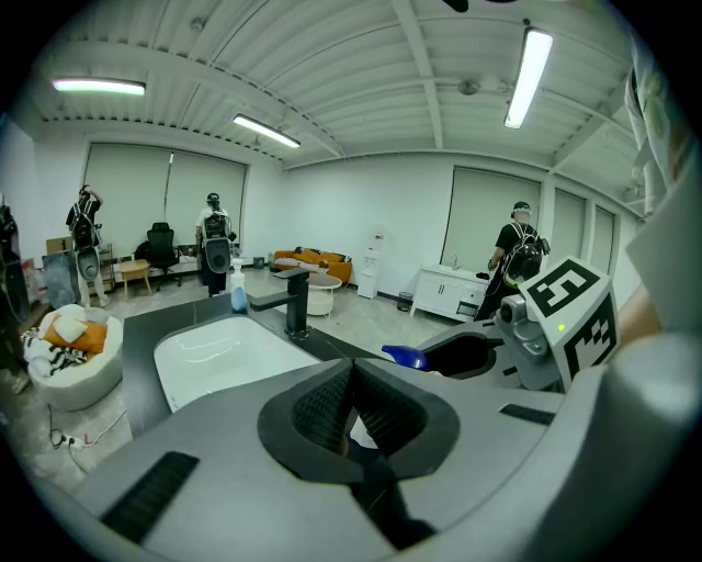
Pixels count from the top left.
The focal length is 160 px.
Question: the point at x=429, y=268 further than 4.9 m from cam
Answer: no

Question: Distance of the point at x=395, y=260 from the lens? No need to be exact.
Answer: ~3.1 m

Question: In three-dimensional space, how far apart are the point at x=282, y=364 and the blue cap located at x=406, y=357? No need to be exact.
Answer: ~0.3 m

